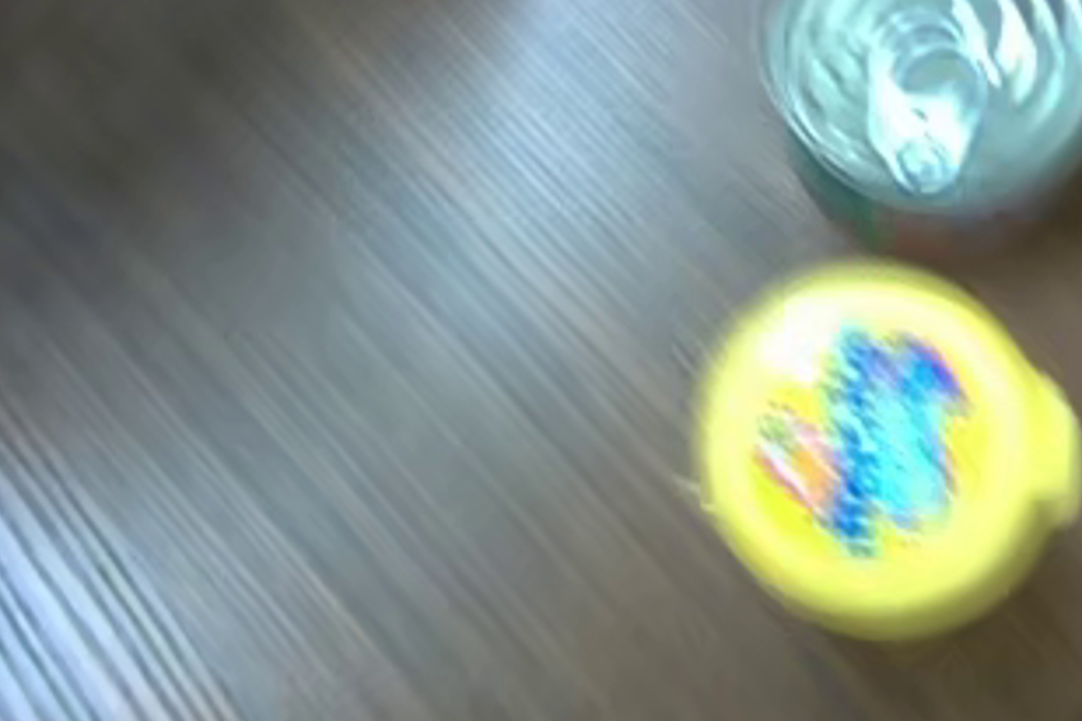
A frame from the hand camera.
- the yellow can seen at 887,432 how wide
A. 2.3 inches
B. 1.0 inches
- A. 2.3 inches
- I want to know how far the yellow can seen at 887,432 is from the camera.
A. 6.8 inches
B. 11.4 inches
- A. 6.8 inches
